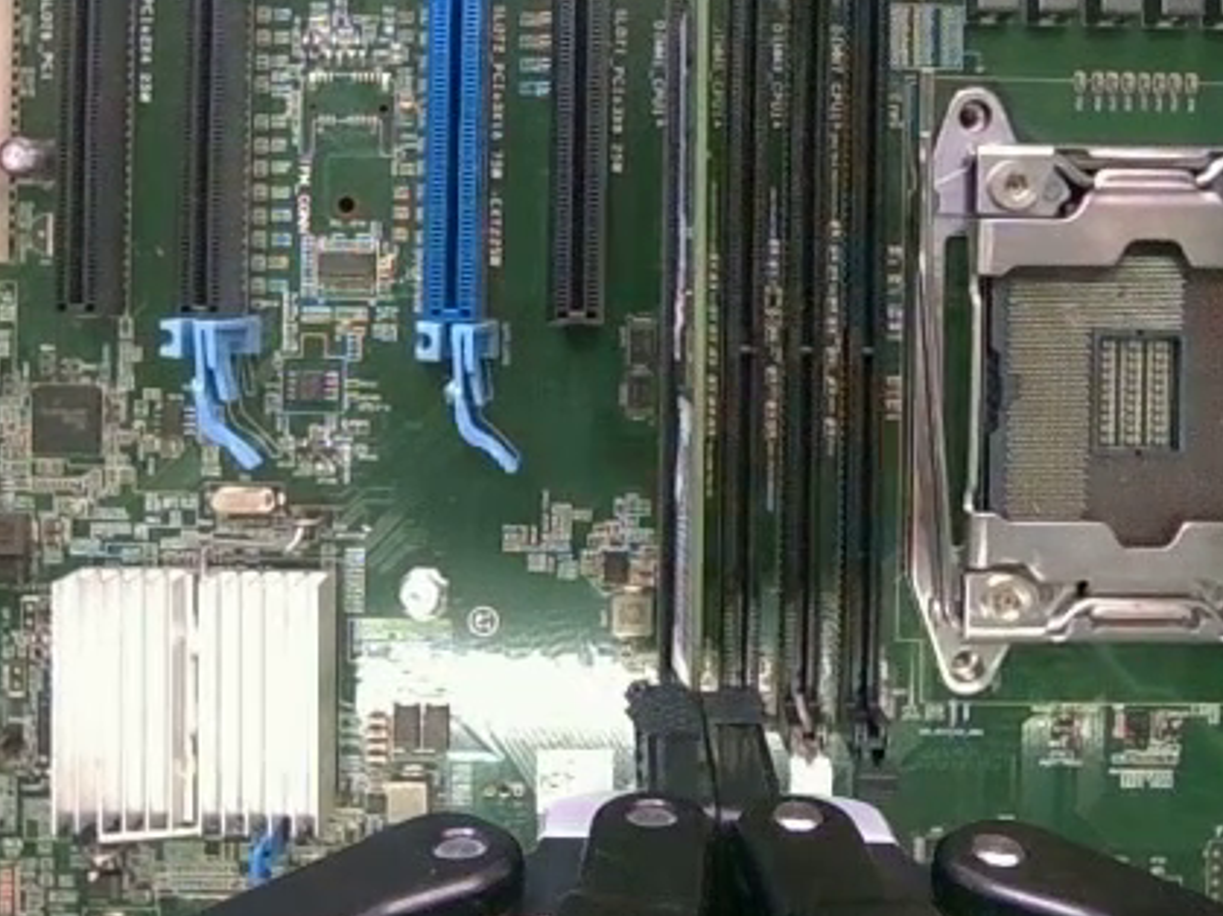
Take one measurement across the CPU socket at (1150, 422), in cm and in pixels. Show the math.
Actual size ≈ 8.3 cm
Edge pixels: (1150, 150), (1150, 640)
Size in the image = 640 − 150 = 490 px
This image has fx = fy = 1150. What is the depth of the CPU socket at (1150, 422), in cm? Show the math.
Distance from the camera = focal length × actual size / size in the image = 1150 × 8.3 / 490 = 19.5 cm
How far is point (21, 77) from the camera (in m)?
0.20
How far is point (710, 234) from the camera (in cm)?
19.5
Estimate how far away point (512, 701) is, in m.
0.20
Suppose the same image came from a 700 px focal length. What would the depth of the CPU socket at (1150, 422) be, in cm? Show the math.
Distance from the camera = focal length × actual size / size in the image = 700 × 8.3 / 490 = 11.9 cm
